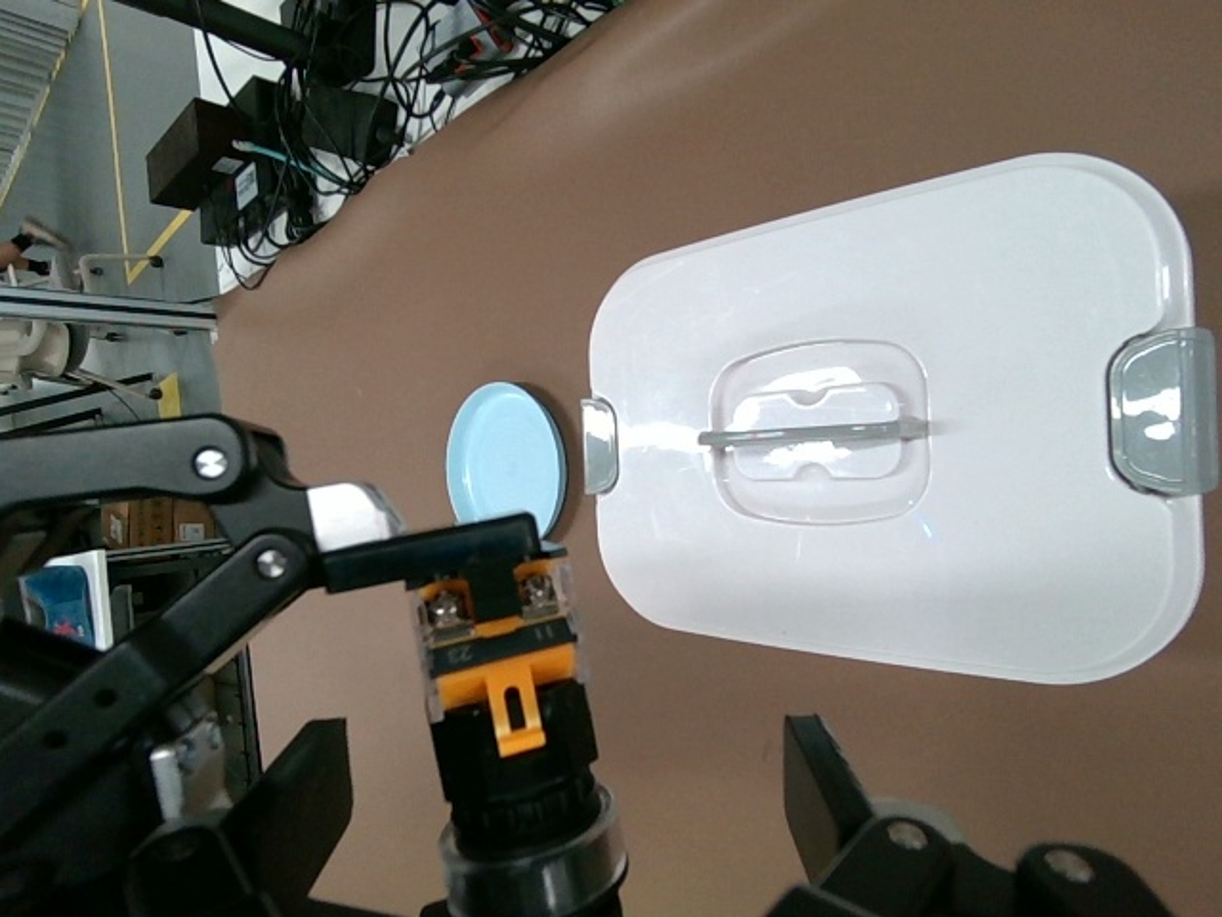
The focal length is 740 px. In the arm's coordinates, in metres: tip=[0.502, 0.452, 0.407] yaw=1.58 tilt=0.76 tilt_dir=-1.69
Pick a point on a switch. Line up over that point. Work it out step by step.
Switch: pixel (503, 709)
Going straight down, the gripper lands at: (567, 730)
Error right in the picture ≈ 0.011 m (measured in the arm's xy plane; from this camera angle, the point appears left of the landing spot)
Error up in the picture ≈ 0.014 m
Picture right, in the arm's axes = (cos(yaw), sin(yaw)) = (cos(1.58), sin(1.58)) = (-0.009, 1.000)
Picture up, in the arm's axes = (-sin(yaw), cos(yaw)) = (-1.000, -0.009)
Move = error right × picture right + error up × picture up = 0.011 × (-0.009, 1.000) + 0.014 × (-1.000, -0.009) = (-0.014, 0.011) m
New position = tip + move = (0.502, 0.452) + (-0.014, 0.011) = (0.488, 0.463) m
Length of the move = √((-0.014)² + 0.011²) = 0.018 m
Lined up before moving (within 0.02 m)? 0.018 < 0.02, so yes
